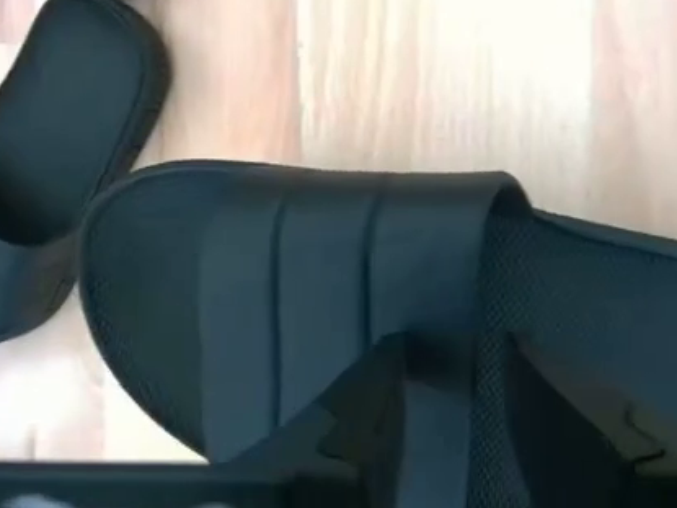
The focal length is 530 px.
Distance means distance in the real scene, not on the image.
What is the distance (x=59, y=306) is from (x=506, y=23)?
1.153 feet

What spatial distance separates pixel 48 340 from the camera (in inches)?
16.17

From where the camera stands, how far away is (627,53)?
267 millimetres

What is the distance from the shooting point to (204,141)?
0.351m

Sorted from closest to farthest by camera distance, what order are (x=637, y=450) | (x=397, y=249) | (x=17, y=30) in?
1. (x=637, y=450)
2. (x=397, y=249)
3. (x=17, y=30)

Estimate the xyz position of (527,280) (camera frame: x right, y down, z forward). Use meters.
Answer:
(0.054, 0.007, 0.146)

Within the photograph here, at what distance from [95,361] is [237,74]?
0.749 feet

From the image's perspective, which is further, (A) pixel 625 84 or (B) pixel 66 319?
(B) pixel 66 319

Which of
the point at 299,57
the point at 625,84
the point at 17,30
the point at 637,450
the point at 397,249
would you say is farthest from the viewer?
the point at 17,30

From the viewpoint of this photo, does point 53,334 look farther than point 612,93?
Yes

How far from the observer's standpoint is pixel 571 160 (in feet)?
0.929

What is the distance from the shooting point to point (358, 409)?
0.070 metres

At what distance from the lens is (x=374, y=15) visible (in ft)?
1.008

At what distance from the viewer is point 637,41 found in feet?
0.870

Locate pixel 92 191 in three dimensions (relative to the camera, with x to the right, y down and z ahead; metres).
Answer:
(-0.150, -0.038, 0.346)

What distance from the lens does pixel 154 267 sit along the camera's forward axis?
175 mm

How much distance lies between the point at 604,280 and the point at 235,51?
272 millimetres

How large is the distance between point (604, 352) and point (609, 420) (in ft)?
0.319

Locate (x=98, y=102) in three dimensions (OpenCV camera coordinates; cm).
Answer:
(-14.2, -9.1, 33.5)

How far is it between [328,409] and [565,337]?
0.326ft

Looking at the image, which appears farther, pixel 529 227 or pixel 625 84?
pixel 625 84

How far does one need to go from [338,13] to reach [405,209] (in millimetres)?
225

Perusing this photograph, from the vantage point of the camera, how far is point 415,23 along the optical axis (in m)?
0.301
